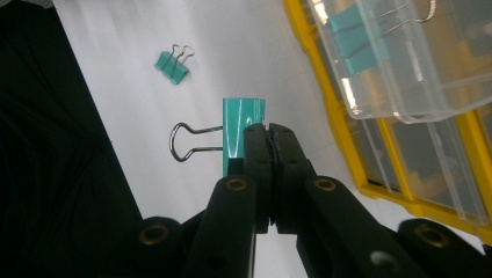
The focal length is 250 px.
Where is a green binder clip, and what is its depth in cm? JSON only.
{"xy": [169, 66], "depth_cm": 35.9}
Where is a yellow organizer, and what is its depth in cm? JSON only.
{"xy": [419, 165], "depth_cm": 25.7}
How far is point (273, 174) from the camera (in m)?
0.086
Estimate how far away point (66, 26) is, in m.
0.352
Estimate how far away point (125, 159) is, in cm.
36.5
